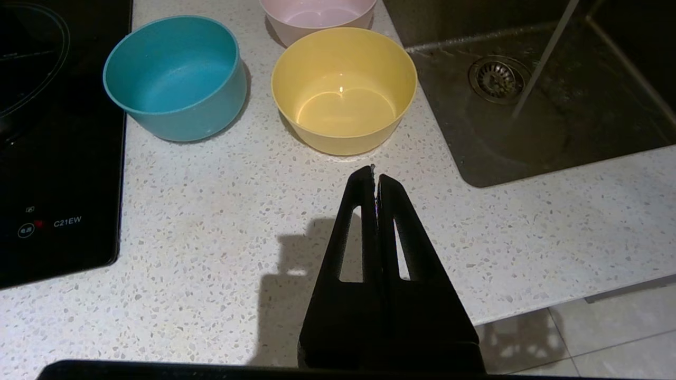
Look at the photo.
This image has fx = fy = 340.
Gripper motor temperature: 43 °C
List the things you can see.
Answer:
I can see three bowls, a speckled counter, a black cooktop, a sink with a drain, a bit of tiled floor and my black gripper.
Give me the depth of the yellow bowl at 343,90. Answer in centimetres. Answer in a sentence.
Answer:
The z-distance from the camera to the yellow bowl at 343,90 is 32.1 cm.
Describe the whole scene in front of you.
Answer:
I'm looking down at a pale speckled kitchen counter with a teal bowl, a yellow bowl and a partly visible pink bowl on it. A black cooktop is on the left, and a dark sink with a drain is on the right. My black gripper reaches in from the bottom, and some tiled floor shows at the lower right.
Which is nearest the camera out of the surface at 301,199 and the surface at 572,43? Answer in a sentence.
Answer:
Measured from the camera, the closer of the surface at 301,199 and the surface at 572,43 is the surface at 301,199.
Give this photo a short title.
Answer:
Colourful bowls on a kitchen counter
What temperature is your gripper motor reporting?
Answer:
My gripper motor is reporting 43 °C.
